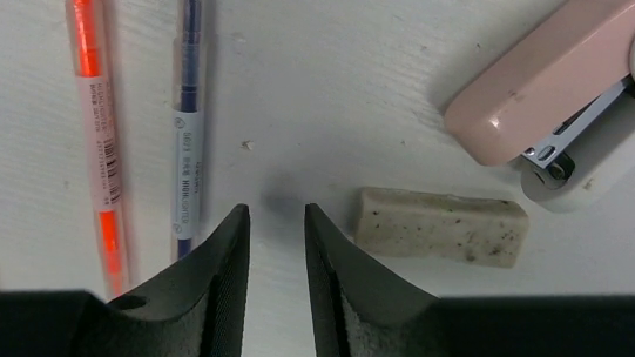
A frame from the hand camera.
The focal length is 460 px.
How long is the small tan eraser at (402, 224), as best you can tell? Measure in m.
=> close to 0.054 m
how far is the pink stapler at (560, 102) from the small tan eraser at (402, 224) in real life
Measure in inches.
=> Around 2.3 in.
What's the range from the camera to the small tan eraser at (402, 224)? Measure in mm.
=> Its depth is about 151 mm.
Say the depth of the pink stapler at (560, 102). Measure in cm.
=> Depth: 11.6 cm.
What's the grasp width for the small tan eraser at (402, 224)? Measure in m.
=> Maybe 0.021 m.
